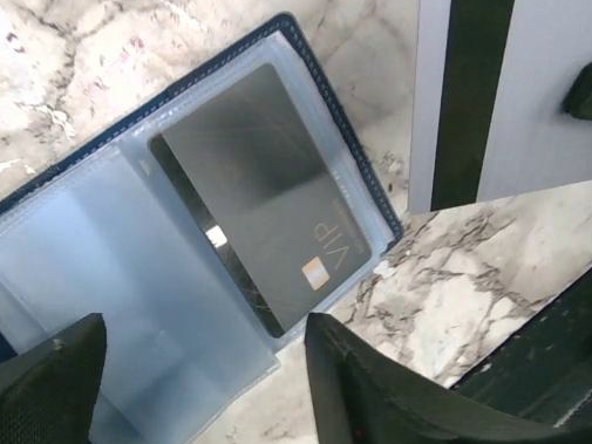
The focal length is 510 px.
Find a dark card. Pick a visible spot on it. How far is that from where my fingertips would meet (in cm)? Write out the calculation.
Where the fingertips would meet: at (204, 324), depth ≈ 14.9 cm
Dark card: at (237, 154), depth ≈ 17.7 cm
Ahead = object depth − fingertip depth = 17.7 − 14.9 = 2.8 cm
Right of the fingertips ≈ 1.0 cm
Down from the fingertips ≈ -5.6 cm
Distance = √(ahead² + right² + down²) = √(2.8² + 1.0² + (-5.6)²) = 6.3 cm
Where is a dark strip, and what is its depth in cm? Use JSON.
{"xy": [482, 2], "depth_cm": 10.2}
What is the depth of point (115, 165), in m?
0.17
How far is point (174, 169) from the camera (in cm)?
17.0
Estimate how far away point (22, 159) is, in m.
0.16
